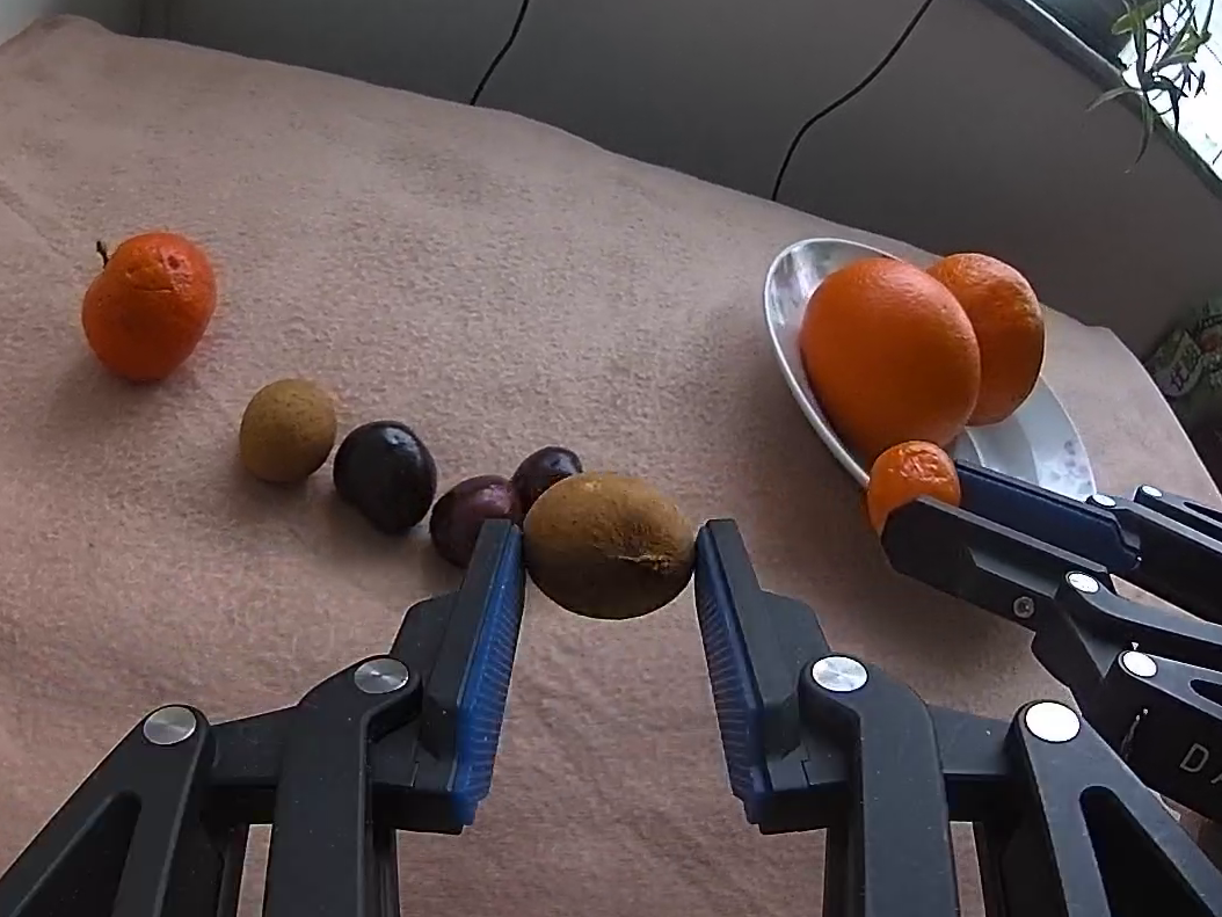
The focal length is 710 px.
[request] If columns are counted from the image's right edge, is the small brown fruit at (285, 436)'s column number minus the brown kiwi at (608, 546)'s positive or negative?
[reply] positive
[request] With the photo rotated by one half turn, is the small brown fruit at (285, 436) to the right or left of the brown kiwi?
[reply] right
